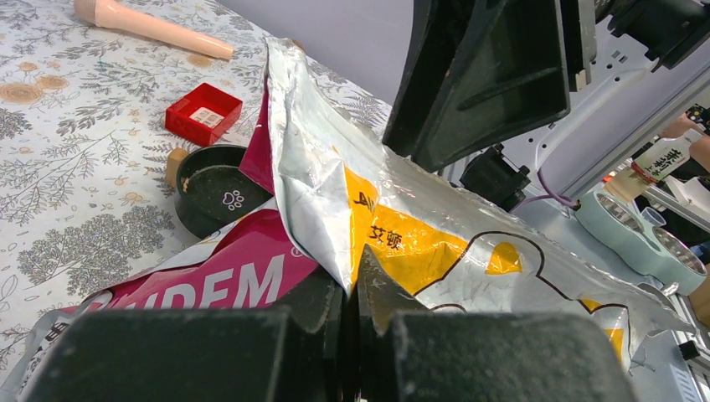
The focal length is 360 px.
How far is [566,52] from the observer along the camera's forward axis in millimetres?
175

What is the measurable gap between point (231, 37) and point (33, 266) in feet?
1.896

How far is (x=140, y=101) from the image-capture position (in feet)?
1.646

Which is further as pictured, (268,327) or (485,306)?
(485,306)

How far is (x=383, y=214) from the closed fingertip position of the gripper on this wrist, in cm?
2.1

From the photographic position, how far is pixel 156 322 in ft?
0.109

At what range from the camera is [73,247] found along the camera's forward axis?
0.337 m

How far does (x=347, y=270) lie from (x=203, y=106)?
52.4 centimetres

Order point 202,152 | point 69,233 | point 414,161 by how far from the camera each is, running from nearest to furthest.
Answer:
point 414,161 < point 69,233 < point 202,152

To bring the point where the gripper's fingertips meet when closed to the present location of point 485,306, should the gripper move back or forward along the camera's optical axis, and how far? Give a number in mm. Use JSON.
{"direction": "forward", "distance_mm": 32}

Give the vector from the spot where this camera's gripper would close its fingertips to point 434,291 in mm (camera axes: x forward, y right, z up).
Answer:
(20, 39, -22)

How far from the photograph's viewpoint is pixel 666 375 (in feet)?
1.864

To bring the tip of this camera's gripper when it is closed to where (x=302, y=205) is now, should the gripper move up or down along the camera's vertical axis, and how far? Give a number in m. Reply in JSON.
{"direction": "up", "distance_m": 0.018}

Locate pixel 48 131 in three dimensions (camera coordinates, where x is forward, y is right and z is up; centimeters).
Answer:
(41.0, -35.5, 8.5)

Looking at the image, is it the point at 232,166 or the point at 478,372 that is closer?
the point at 478,372

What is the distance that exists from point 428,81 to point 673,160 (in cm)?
100.0

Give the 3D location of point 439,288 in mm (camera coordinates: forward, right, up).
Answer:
(170, 39, -40)

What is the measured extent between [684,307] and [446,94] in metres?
0.903

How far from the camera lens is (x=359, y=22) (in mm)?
772

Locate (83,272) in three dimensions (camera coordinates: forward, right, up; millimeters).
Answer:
(326, -251, -62)

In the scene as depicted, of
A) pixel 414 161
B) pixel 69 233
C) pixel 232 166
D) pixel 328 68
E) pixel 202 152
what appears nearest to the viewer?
pixel 414 161

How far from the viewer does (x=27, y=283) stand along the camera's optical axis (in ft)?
0.996

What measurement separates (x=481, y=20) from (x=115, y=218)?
0.389 meters

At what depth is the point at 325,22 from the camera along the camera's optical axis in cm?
79.4

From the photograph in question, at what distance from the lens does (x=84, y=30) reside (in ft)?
1.825

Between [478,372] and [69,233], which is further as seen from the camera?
[69,233]

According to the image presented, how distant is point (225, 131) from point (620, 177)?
0.974 meters
